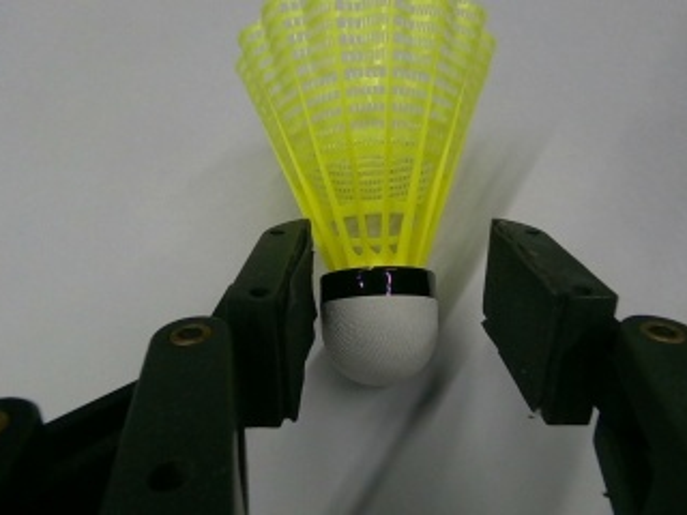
What distance separates pixel [217, 198] from pixel [591, 280] in metres? Round it. Return JSON. -> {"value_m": 0.11}
Checking: how far is pixel [217, 198] from my camera right now in metres? Round it. Return JSON. -> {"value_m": 0.14}
Between pixel [44, 22] and pixel [63, 219], what's the distance in metres? Round it. Return JSON. -> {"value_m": 0.10}
depth of pixel [63, 219]
Measure in metres. Round it. Return JSON. -> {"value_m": 0.14}
Let me know the depth of pixel [591, 280]. Measure in metres. Round it. Return JSON. -> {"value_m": 0.07}
Pixel [445, 391] to pixel [226, 116], how far in metres? Round it. Return JSON. -> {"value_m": 0.11}
pixel [445, 391] or pixel [44, 22] nearer to camera
Return JSON. -> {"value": "pixel [445, 391]"}
